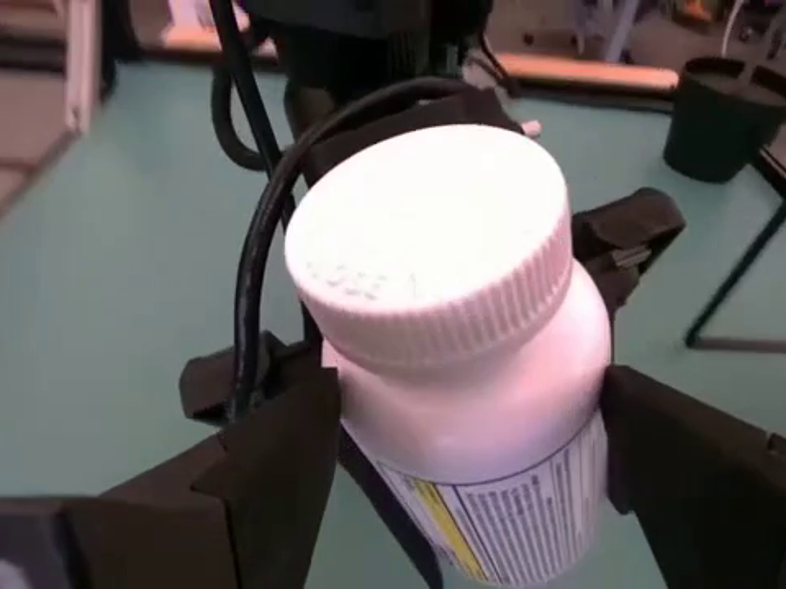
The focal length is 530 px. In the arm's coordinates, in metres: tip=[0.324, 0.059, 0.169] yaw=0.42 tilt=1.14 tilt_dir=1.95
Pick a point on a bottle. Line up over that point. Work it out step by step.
Bottle: pixel (456, 311)
Where the gripper would land: (469, 386)
Gap right in the picture ≈ -0.009 m
Gap up in the picture ≈ -0.012 m (measured parallel to the ground, though from here the point appears above the landing spot)
Picture right, in the arm's axes = (cos(yaw), sin(yaw)) = (cos(0.42), sin(0.42)) = (0.913, 0.408)
Picture up, in the arm's axes = (-sin(yaw), cos(yaw)) = (-0.408, 0.913)
Move = gap right × picture right + gap up × picture up = -0.009 × (0.913, 0.408) + (-0.012) × (-0.408, 0.913) = (-0.003, -0.015) m
Goal = tip + move = (0.324, 0.059) + (-0.003, -0.015) = (0.321, 0.044) m
Length of the move = √((-0.003)² + (-0.015)²) = 0.015 m
Lined up already (within 0.02 m)? 0.015 < 0.02, so yes
